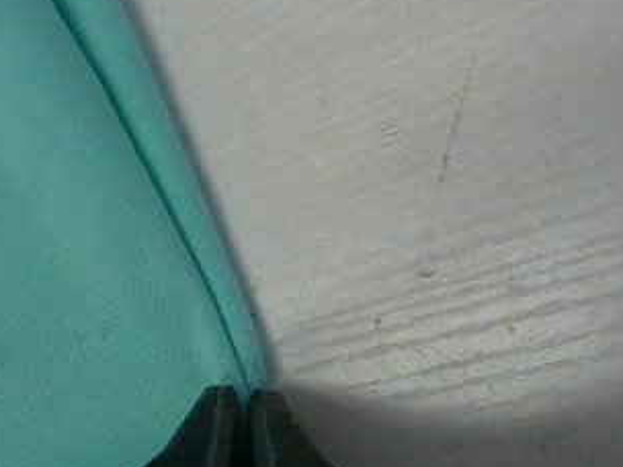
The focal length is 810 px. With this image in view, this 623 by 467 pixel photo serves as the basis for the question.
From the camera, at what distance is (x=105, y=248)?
15.9 cm

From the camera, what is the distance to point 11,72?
171 mm

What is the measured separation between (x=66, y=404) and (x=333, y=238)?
0.066 m

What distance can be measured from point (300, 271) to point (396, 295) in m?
0.019

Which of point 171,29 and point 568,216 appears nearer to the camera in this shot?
point 568,216

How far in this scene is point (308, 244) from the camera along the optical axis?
14.7 centimetres

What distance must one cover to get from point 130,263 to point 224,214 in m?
0.021

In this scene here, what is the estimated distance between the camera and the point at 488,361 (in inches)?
5.19

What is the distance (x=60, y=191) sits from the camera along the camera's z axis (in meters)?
0.164

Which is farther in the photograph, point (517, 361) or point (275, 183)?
point (275, 183)

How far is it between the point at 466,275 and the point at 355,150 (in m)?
0.030

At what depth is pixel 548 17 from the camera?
133 millimetres

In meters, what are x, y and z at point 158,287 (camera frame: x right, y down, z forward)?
(-0.030, 0.011, 0.154)

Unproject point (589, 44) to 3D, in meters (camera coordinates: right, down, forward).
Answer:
(0.043, -0.029, 0.130)

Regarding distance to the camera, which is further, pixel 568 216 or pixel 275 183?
pixel 275 183

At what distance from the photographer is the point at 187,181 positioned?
0.155m

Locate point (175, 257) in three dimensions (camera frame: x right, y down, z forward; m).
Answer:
(-0.026, 0.005, 0.154)

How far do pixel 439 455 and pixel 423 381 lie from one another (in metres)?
0.012

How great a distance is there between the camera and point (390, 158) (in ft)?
0.467

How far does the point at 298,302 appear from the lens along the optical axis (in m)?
0.147

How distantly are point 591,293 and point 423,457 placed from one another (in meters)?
0.038
